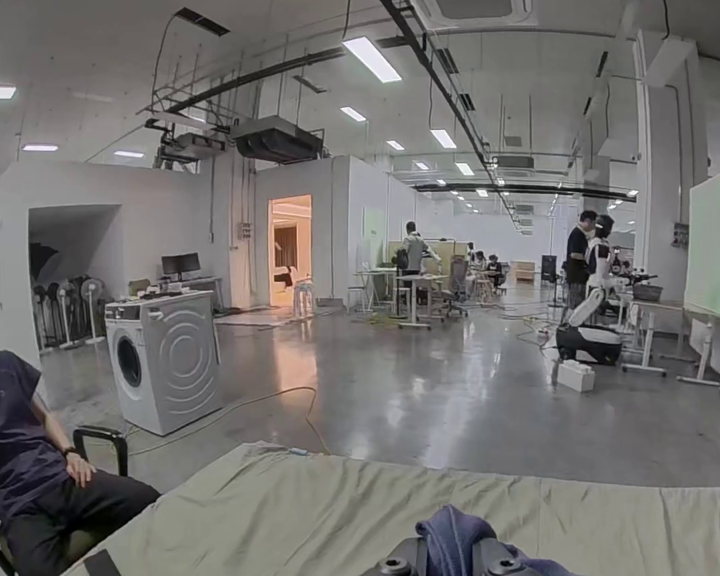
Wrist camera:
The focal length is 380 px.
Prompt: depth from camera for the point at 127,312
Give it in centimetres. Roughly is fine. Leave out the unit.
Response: 214

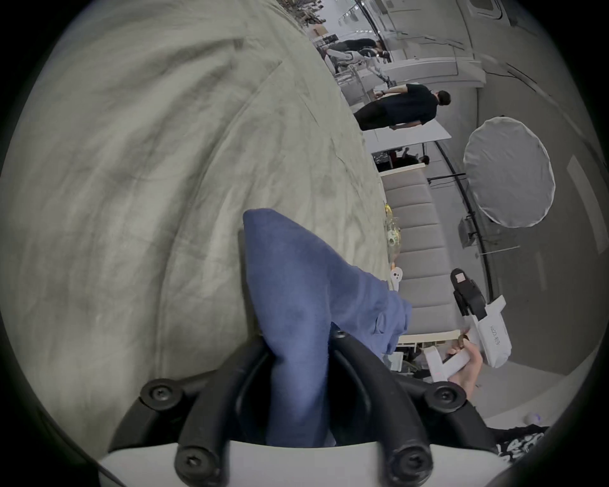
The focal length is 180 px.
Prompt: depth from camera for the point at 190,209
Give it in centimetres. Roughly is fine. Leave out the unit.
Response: 6

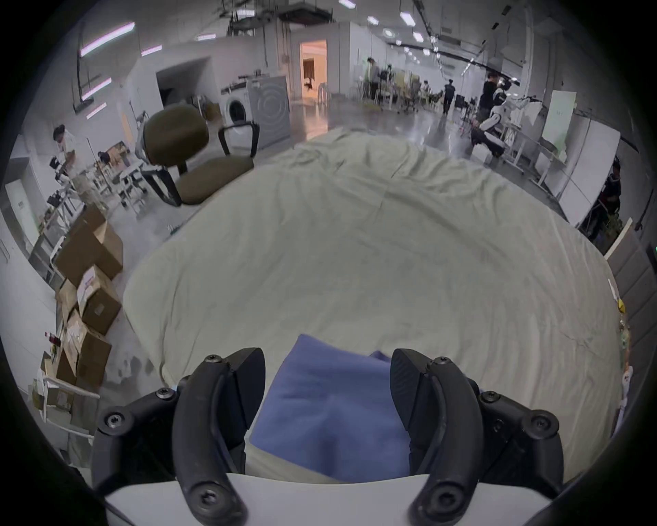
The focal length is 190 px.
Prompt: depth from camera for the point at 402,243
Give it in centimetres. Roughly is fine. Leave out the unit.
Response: 35

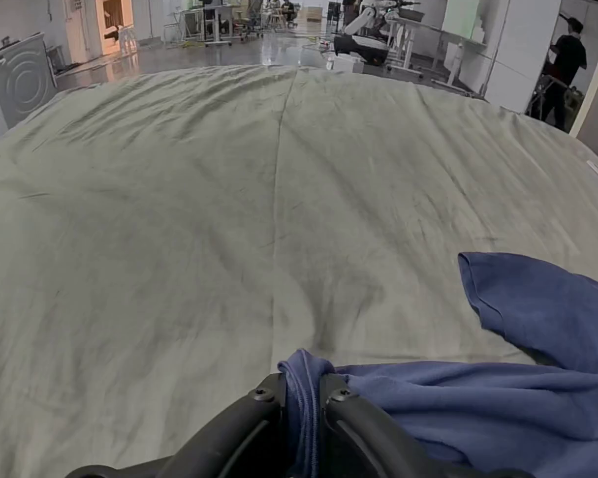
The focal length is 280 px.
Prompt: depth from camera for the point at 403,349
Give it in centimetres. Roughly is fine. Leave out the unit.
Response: 16

